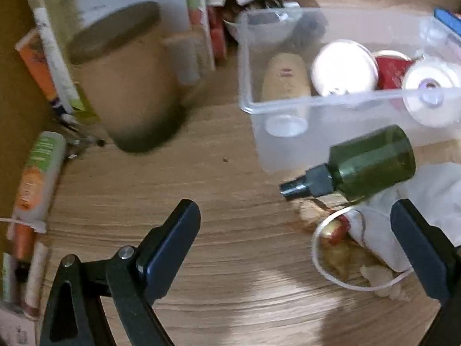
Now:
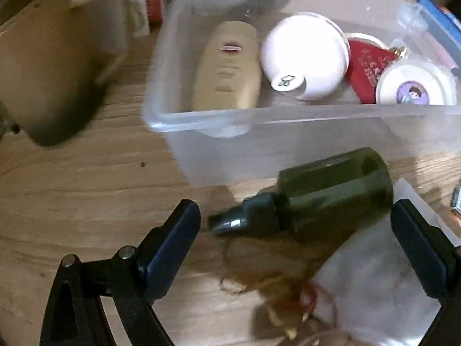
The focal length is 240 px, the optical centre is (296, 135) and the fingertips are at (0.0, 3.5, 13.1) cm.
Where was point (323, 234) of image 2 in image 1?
[366, 190]
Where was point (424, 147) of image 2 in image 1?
[449, 134]
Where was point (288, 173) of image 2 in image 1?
[336, 147]
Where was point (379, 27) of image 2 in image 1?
[401, 42]
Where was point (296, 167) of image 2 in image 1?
[343, 142]
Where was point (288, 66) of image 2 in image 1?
[332, 81]
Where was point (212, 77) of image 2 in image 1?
[275, 93]
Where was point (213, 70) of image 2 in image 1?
[275, 89]
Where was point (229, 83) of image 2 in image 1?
[289, 96]
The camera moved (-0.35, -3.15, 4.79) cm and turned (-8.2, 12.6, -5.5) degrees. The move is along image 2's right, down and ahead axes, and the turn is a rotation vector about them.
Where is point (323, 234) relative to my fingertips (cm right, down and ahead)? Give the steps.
Match in image 1: (366, 190)
Lens distortion: small
Corrected for the turn = (366, 190) rotated by (8.2, -12.6, 5.5) degrees = (307, 157)
Disparity in y = 157 - 234 = -77 px
Pixels from centre = 157 - 135 = 22 px
Depth = (focal length · move down - pixels from centre · move ahead) / disparity = (240 · (-3.15) - 22 · 4.79) / (-77) = (-756 - 105.38) / (-77) = -861.38 / (-77) = 11.2 cm
Right of the camera ≈ 1.4 cm
Down from the camera ≈ 4.9 cm
Offset = (right, down, depth) - fingertips = (1.4, 4.9, 11.2) - (0.0, 3.5, 13.1) = (1.4, 1.4, -1.9) cm
Would closing now pinch that exact spot? yes
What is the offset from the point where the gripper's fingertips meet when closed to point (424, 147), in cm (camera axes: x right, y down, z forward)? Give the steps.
Match in image 1: (449, 134)
Lens distortion: too large to triangulate
Estimated depth ≈ 18.0 cm
Right of the camera ≈ 10.7 cm
Down from the camera ≈ 1.0 cm
Offset = (right, down, depth) - fingertips = (10.7, 1.0, 18.0) - (0.0, 3.5, 13.1) = (10.7, -2.5, 4.9) cm
Would closing now pinch that exact spot? no
